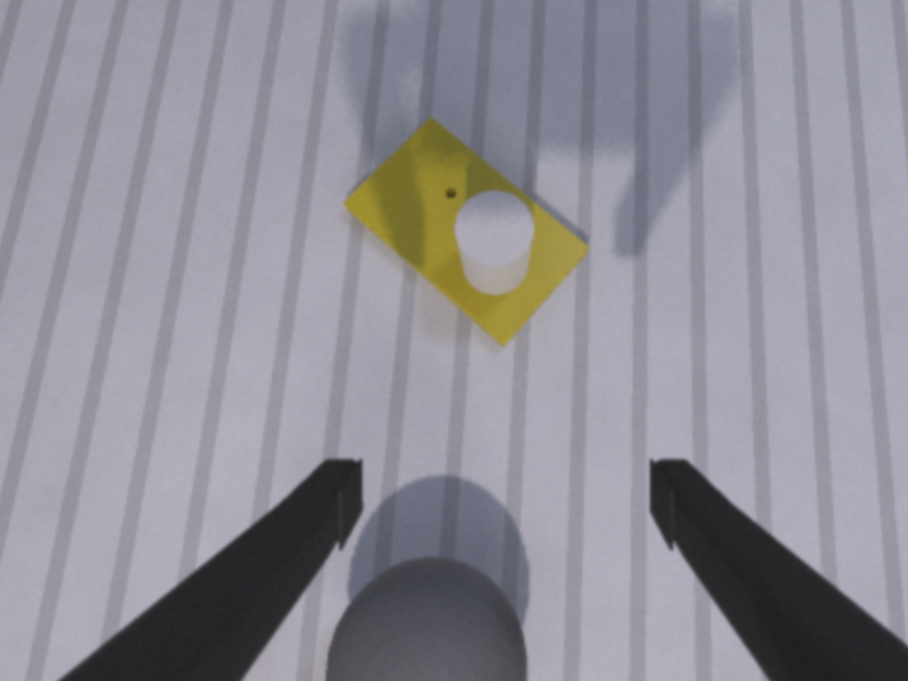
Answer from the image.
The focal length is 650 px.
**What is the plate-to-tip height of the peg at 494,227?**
Approximately 47 mm

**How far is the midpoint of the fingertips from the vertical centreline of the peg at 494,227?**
Approximately 83 mm

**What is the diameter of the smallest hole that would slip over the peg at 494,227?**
Approximately 28 mm

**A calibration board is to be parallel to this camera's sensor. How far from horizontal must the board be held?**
Approximately 9 degrees

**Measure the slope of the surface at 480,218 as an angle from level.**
Approximately 0 degrees

